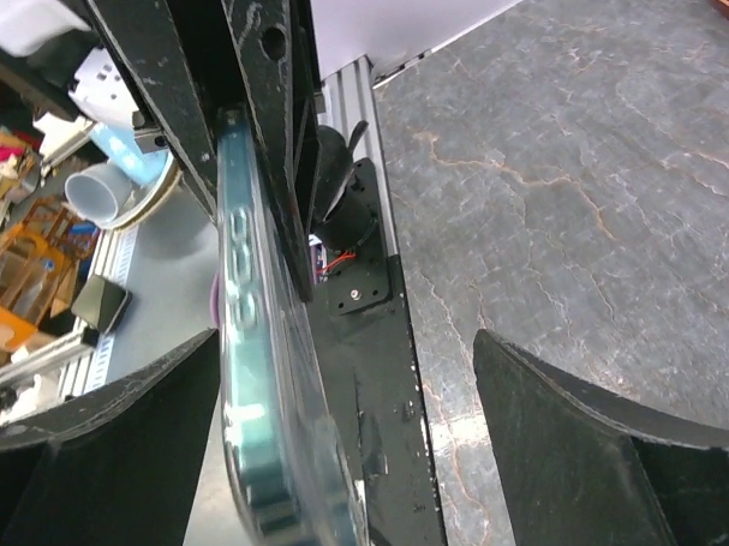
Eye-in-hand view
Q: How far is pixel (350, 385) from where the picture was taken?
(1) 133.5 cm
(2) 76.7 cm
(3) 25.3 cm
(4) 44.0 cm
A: 4
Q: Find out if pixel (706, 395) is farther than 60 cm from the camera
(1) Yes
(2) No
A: 2
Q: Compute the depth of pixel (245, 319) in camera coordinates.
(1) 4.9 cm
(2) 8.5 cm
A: 2
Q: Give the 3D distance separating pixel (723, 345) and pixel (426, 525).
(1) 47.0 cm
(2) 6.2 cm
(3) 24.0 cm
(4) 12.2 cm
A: 3
